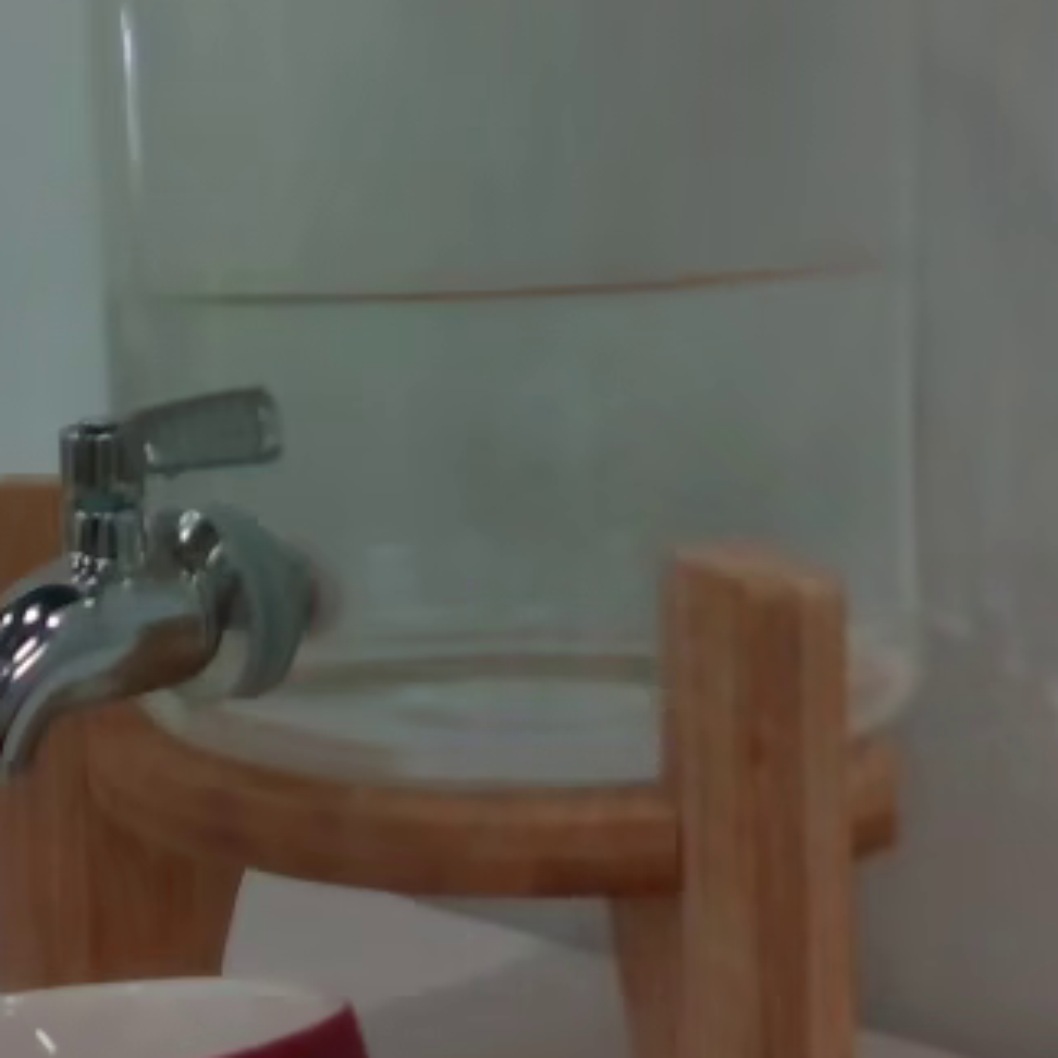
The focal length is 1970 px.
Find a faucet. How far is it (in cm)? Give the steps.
Location: (102, 635)
Edges: (68, 430), (136, 693)
Apparent size = sqrt((136 - 68)^2 + (693 - 430)^2) = 272 px
Actual size: about 4.4 cm
Distance from the camera = focal length * actual size / apparent size = 1970 * 4.4 / 272 = 31.9 cm
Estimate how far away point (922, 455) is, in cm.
45.1
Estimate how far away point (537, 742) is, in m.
0.325
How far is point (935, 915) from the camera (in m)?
0.462
